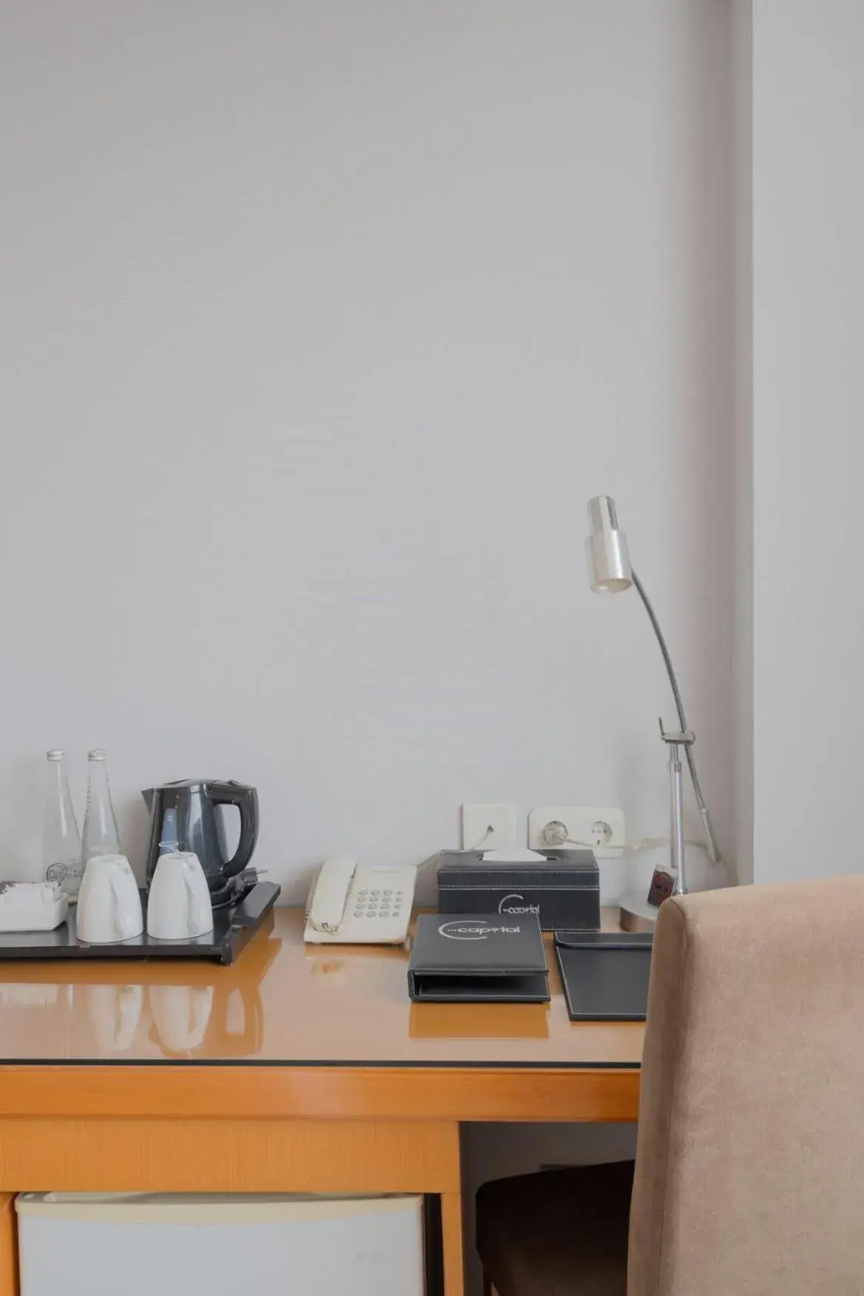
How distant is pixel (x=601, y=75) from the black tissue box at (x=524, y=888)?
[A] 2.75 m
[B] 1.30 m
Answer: B
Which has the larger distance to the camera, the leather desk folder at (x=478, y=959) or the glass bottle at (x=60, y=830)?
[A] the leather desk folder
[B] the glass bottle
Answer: B
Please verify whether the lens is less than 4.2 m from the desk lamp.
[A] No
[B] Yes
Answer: B
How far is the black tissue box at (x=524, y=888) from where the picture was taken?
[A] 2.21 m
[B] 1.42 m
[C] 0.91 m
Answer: A
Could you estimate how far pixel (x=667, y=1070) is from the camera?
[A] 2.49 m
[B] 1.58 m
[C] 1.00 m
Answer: B
